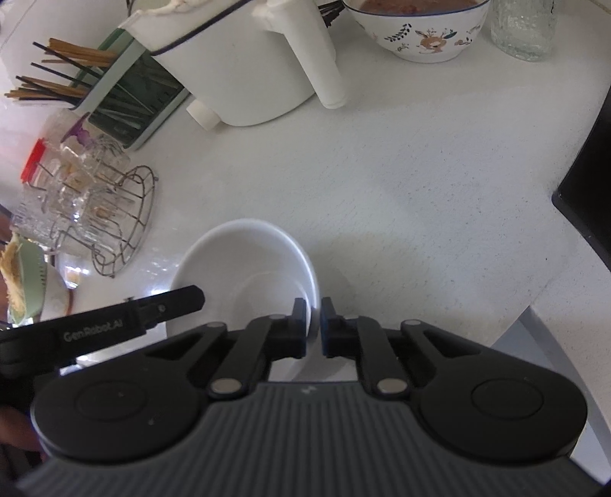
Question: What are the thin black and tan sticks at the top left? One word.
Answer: Chopsticks

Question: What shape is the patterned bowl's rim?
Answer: Round

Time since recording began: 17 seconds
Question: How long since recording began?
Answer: It has been 17 seconds since recording began.

Question: Which is further into the scene, the spot at pixel column 273, row 338 or the chopstick holder at column 115, row 91? Tell me briefly.
Answer: The chopstick holder at column 115, row 91, it's more distant.

Question: Tell me the distance between the camera and the spot at pixel column 241, row 35. Tell me briefly.
Answer: I'd estimate 0.178 metres.

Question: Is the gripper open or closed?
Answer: Nearly closed

